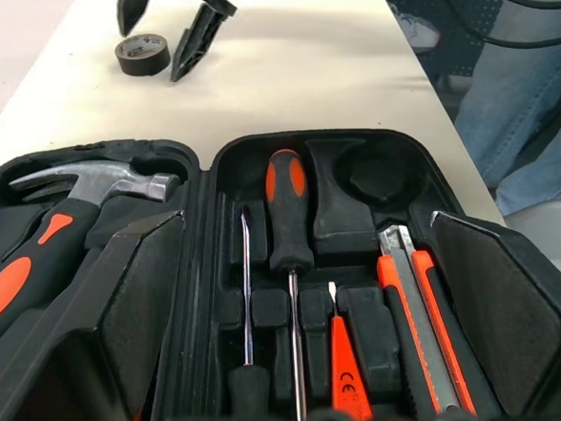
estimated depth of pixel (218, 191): 22.3 centimetres
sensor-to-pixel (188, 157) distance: 23.9 centimetres
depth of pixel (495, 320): 7.5 centimetres
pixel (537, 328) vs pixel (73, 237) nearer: Pixel (537, 328)
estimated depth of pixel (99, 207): 22.1 centimetres
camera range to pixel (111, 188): 22.9 centimetres
